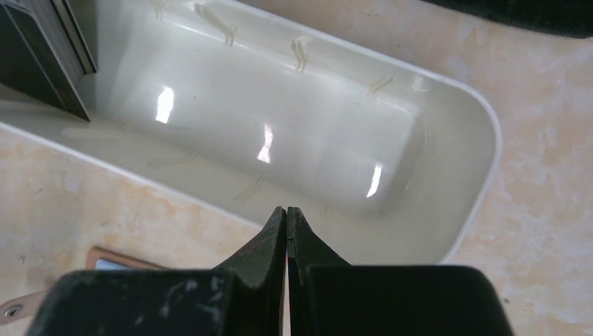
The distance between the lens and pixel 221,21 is 219 mm.
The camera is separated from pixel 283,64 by 220 mm.
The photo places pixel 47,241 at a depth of 255 mm.
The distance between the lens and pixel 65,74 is 189 mm.
